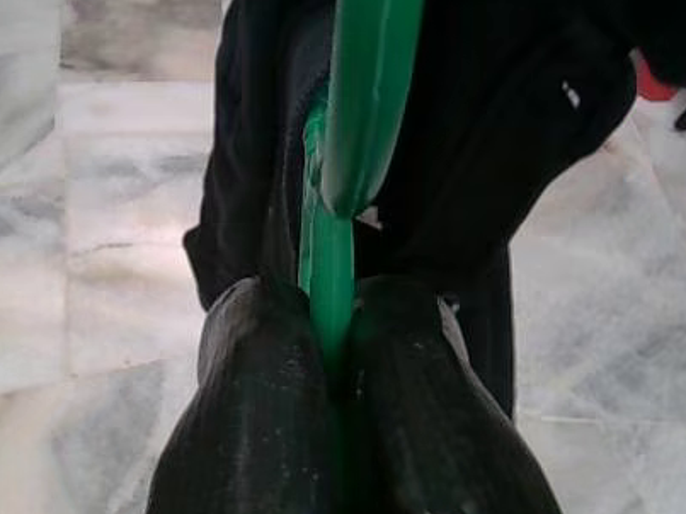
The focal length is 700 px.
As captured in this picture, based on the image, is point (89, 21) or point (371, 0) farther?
point (89, 21)

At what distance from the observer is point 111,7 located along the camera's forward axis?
128.4 cm

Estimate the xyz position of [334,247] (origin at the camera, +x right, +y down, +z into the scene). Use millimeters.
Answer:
(-1, -1, 82)

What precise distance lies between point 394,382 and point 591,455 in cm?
94.3

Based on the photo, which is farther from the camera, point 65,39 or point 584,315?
point 65,39

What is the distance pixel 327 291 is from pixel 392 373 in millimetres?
16

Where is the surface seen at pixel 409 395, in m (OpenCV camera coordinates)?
(0.006, 0.013, 0.064)

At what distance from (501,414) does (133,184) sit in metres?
1.075

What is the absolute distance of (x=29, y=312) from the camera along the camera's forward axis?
0.960m

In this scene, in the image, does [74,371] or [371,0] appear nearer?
[371,0]

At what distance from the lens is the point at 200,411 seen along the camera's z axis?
0.064 m

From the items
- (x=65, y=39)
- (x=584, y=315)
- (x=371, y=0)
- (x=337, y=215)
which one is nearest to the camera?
(x=371, y=0)

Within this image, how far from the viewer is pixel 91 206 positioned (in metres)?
1.052

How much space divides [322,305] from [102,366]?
91.7 centimetres

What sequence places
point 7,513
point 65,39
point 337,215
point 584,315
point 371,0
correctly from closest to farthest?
1. point 371,0
2. point 337,215
3. point 7,513
4. point 584,315
5. point 65,39

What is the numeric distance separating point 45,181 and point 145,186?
6.70 inches

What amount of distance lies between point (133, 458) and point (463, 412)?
34.82 inches

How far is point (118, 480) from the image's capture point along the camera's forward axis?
0.851 meters

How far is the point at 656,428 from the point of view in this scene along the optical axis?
0.940 metres

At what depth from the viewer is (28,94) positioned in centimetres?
117.4

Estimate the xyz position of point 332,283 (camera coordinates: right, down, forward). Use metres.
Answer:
(-0.001, 0.003, 0.081)

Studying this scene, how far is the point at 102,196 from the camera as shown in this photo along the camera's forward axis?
106.2 centimetres

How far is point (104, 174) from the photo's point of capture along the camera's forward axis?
1.084 m
